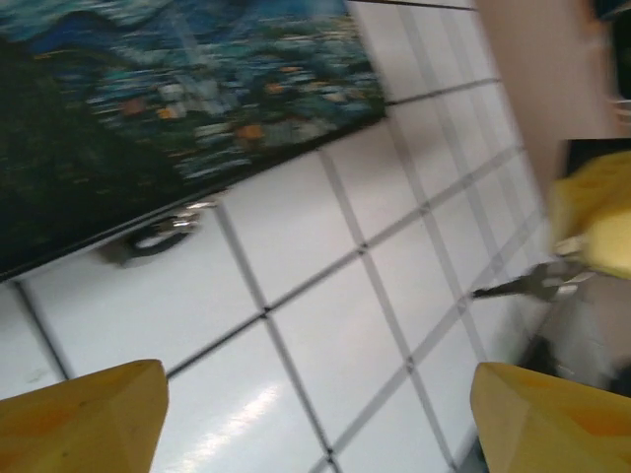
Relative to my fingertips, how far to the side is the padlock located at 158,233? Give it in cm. 6.1 cm left or so.
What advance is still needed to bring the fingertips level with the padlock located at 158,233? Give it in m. The padlock located at 158,233: 0.064 m.
